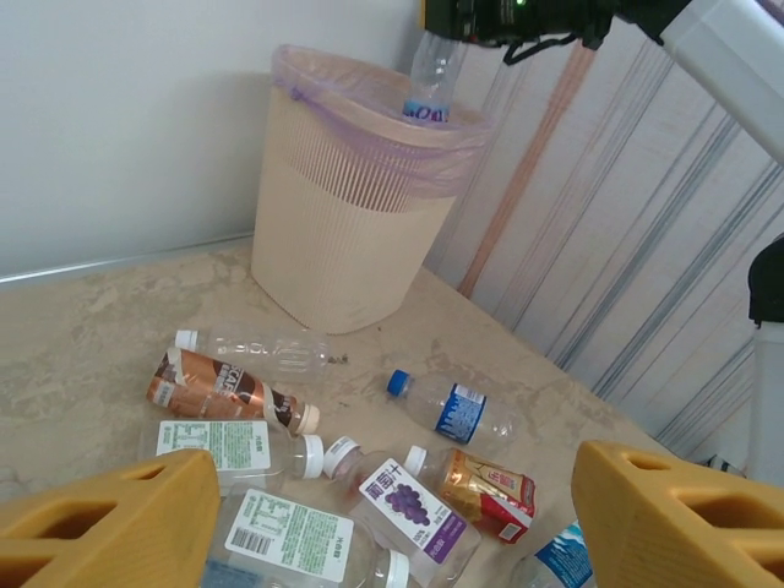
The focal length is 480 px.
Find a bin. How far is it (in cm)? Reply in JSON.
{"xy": [344, 233], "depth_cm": 55.3}
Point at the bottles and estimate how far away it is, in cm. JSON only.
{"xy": [410, 504], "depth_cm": 43.0}
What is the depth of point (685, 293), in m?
0.686
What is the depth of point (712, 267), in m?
0.658
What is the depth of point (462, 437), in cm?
54.4
